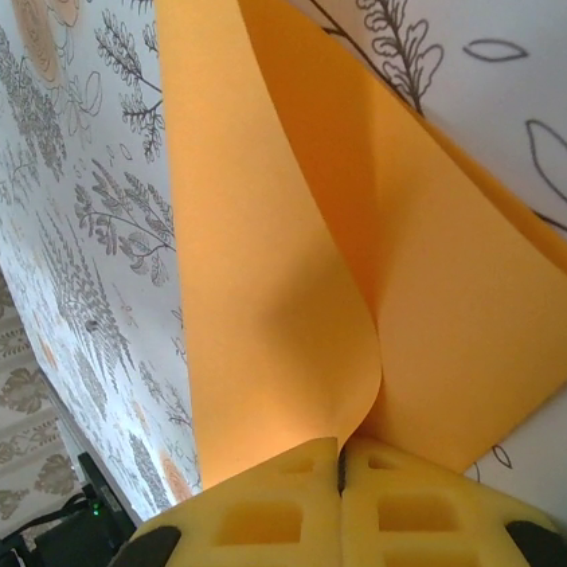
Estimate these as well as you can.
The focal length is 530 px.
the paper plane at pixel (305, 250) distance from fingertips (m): 0.041
